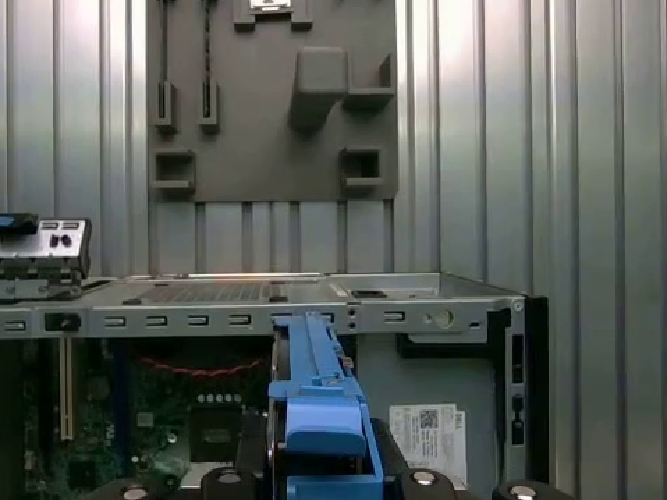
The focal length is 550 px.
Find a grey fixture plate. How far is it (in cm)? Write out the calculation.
Location: (275, 63)
Edges: (147, 69), (396, 64)
Apparent size = √((396 − 147)² + (69 − 64)²) = 249 px
True size ≈ 20.2 cm
Distance from the camera = focal length × true size ÷ apparent size = 550 × 20.2 ÷ 249 = 44.6 cm
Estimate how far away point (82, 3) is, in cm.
45.9
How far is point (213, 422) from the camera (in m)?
0.44
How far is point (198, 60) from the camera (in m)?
0.45
